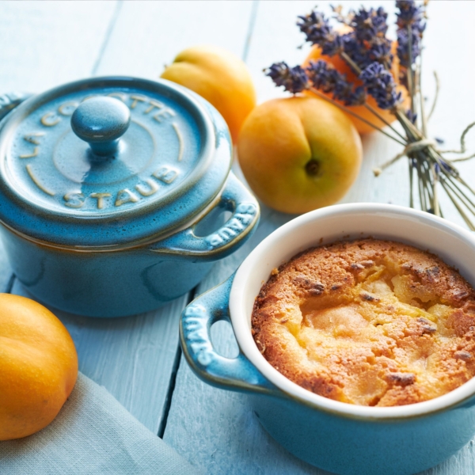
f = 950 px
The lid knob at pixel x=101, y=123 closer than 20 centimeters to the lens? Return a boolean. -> false
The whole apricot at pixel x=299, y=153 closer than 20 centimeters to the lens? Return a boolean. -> false
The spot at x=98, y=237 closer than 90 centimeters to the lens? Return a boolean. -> true
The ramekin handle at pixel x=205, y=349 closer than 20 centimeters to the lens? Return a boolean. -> false
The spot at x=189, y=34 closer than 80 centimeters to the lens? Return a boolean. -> true
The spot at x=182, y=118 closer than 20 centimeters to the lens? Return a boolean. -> false
